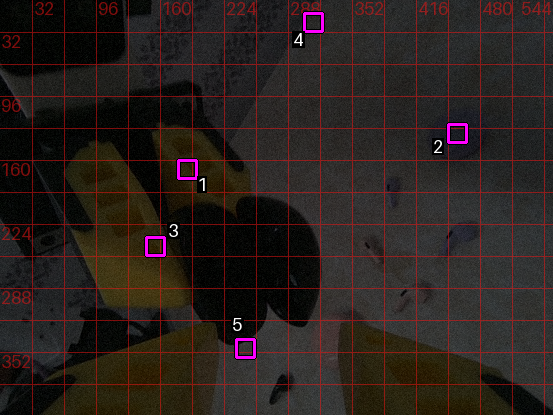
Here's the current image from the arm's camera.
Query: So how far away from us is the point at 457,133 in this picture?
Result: 298 mm.
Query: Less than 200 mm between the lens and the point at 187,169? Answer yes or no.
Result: Yes.
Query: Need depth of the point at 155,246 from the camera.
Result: 107 mm.
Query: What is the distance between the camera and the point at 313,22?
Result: 695 mm.
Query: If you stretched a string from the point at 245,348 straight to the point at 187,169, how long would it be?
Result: 336 mm.
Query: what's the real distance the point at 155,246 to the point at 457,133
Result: 286 mm.
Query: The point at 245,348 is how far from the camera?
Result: 411 mm.
